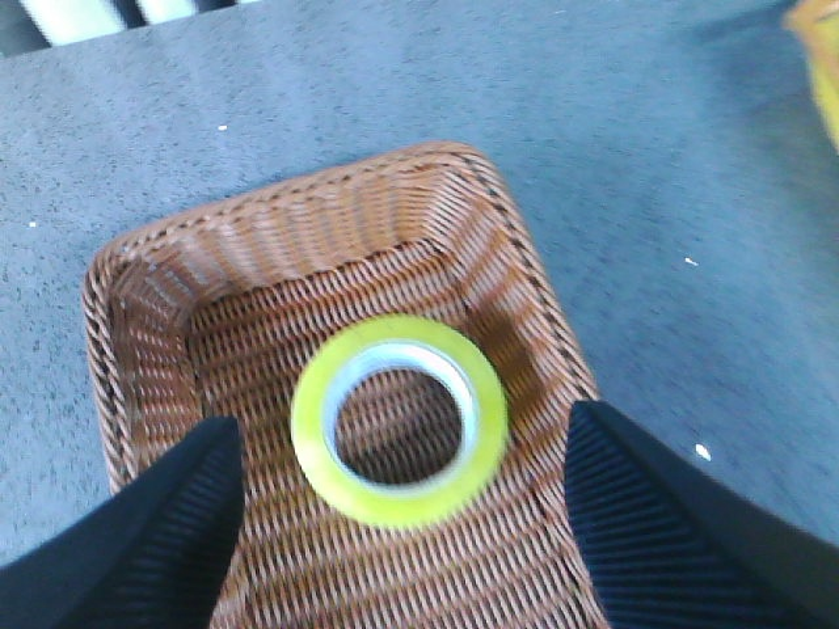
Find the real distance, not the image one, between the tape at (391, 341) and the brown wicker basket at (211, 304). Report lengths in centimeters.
13 cm
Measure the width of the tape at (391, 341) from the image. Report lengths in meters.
0.11 m
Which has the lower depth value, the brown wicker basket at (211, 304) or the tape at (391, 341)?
The tape
